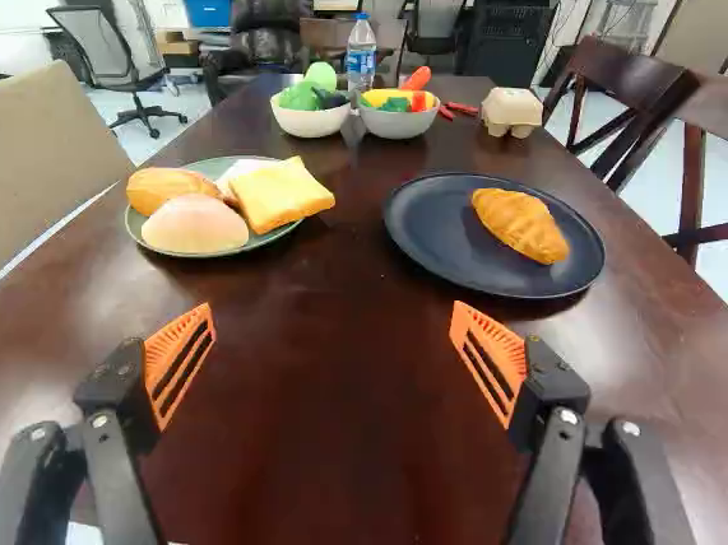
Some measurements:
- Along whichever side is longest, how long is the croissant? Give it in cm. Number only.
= 13.1
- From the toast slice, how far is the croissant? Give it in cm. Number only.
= 29.5
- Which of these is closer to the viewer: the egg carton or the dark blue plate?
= dark blue plate
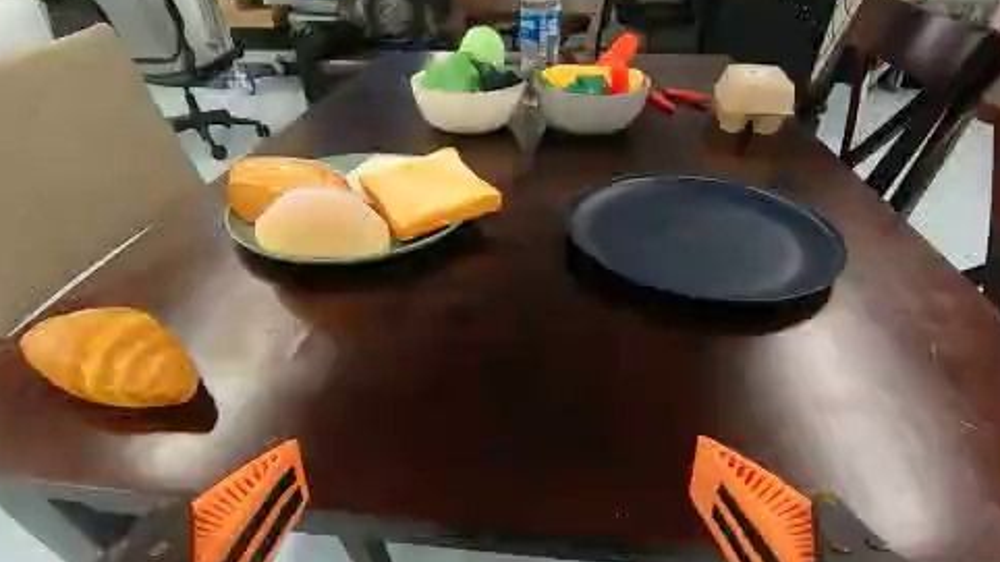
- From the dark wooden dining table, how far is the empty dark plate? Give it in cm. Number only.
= 32.2
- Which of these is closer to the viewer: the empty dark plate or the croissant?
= croissant
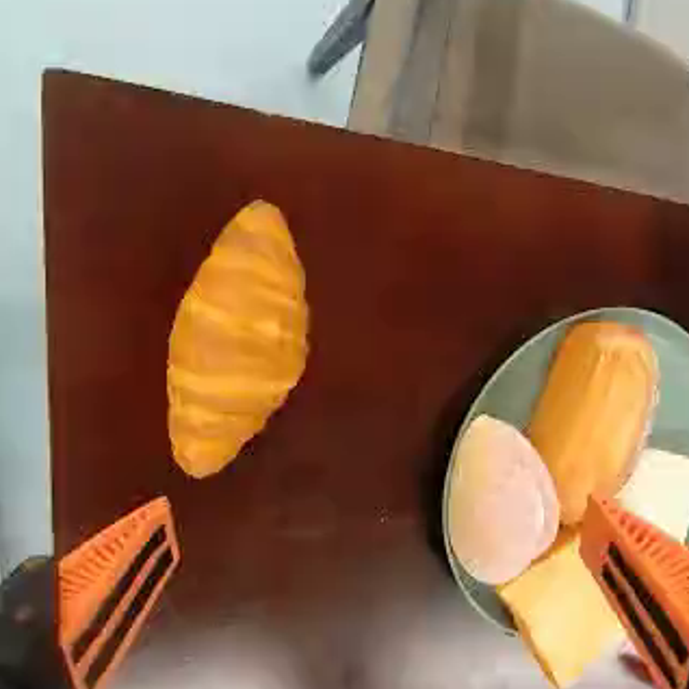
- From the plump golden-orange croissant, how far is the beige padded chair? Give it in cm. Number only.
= 60.2
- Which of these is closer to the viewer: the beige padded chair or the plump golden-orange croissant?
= plump golden-orange croissant
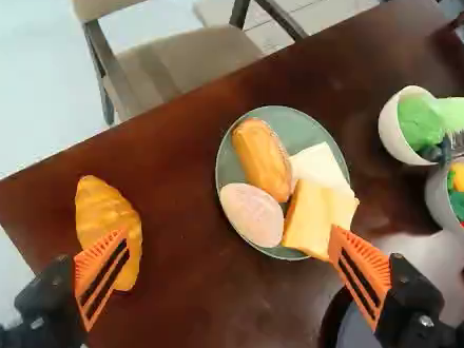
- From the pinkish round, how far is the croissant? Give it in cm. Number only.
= 18.8
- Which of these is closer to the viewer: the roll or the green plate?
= roll
